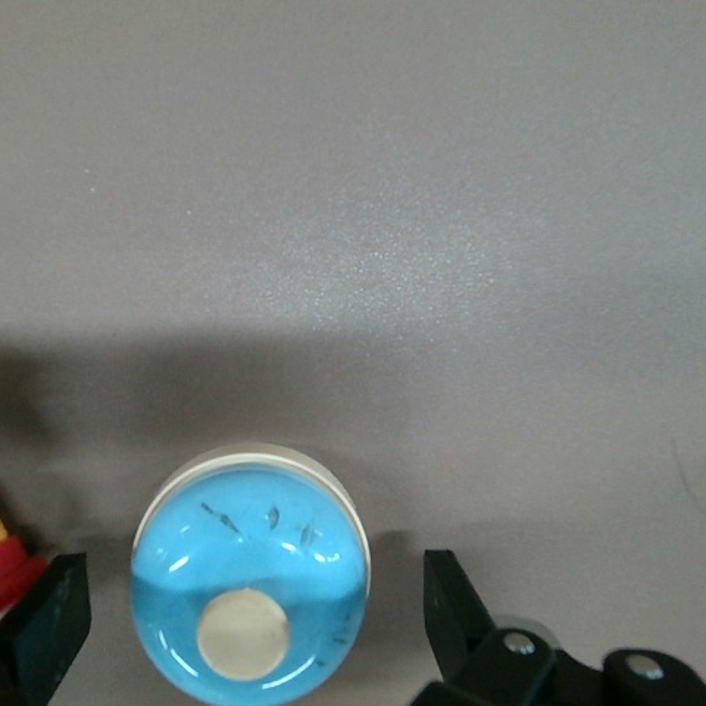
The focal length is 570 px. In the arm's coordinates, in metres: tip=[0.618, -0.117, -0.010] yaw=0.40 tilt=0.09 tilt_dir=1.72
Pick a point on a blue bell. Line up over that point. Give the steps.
Blue bell: pixel (252, 574)
Going straight down, the gripper lands at: (255, 562)
Offset right in the image ≈ 0.000 m
Offset up in the image ≈ 0.014 m (measured in the arm's xy plane; from this camera angle, the point appears below the landing spot)
Image right, in the arm's axes = (cos(yaw), sin(yaw)) = (cos(0.40), sin(0.40)) = (0.921, 0.389)
Image up, in the arm's axes = (-sin(yaw), cos(yaw)) = (-0.389, 0.921)
Move = offset right · image right + offset up · image up = 0.000 · (0.921, 0.389) + 0.014 · (-0.389, 0.921) = (-0.005, 0.013) m
Goal = tip + move = (0.618, -0.117) + (-0.005, 0.013) = (0.613, -0.104) m
Length of the move = √((-0.005)² + 0.013²) = 0.014 m
Lined up already (within 0.02 m)? 0.014 < 0.02, so yes
